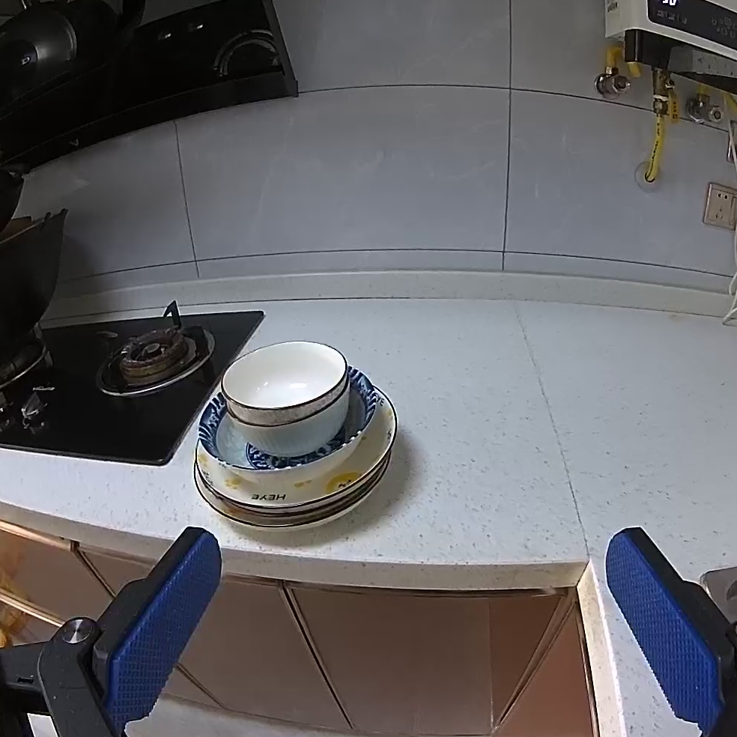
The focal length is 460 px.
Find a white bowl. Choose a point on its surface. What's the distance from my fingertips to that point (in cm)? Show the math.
Where the fingertips would meet: at (412, 527), depth: about 12.9 cm
White bowl: at (278, 384), depth: about 40.6 cm
Forward = object depth - fingertip depth = 40.6 - 12.9 = 27.7 cm
Right of the fingertips: about -11.9 cm
Down from the fingertips: about -5.0 cm
Straight-line distance = sqrt(forward^2 + right^2 + down^2) = sqrt(27.7^2 + (-11.9)^2 + (-5.0)^2) = 30.6 cm
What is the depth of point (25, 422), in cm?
52.1
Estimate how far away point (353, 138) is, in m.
0.67
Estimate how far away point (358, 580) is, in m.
0.39
